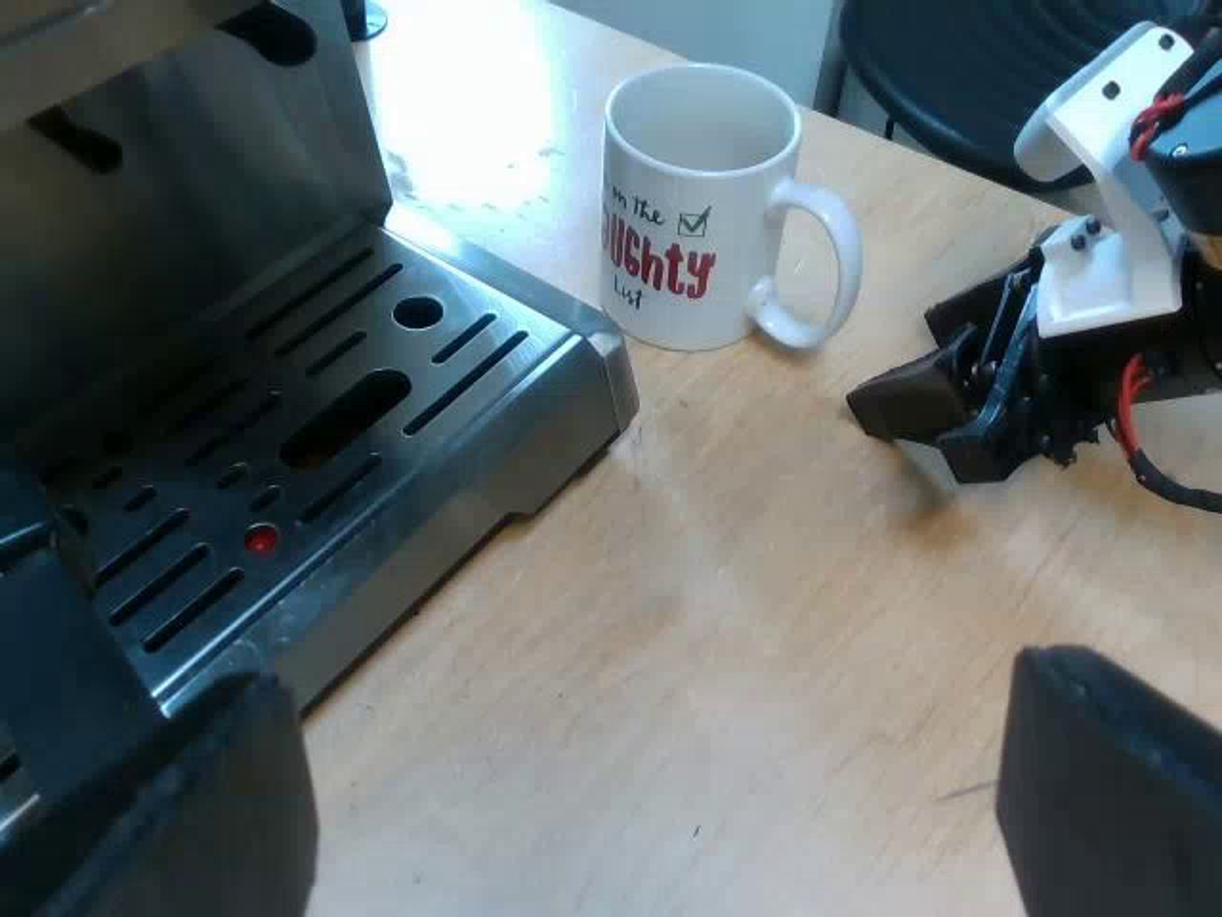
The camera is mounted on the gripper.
- the mug at (x=697, y=201) breadth: 3.9 in
- farther one between the mug at (x=697, y=201) and the espresso machine at (x=172, y=172): The mug
